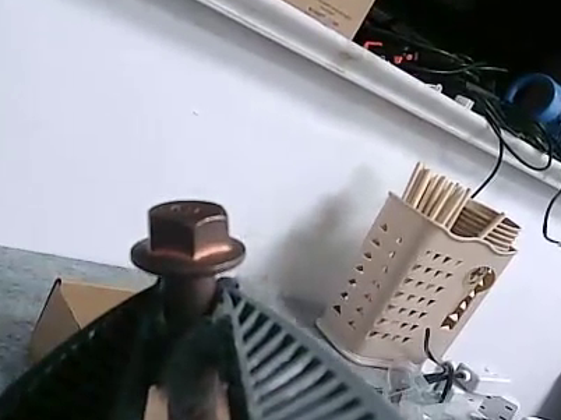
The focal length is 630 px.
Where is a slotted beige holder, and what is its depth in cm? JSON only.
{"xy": [419, 278], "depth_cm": 59.3}
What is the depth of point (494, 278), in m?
0.646
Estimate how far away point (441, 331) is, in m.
0.651
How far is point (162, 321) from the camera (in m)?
0.116
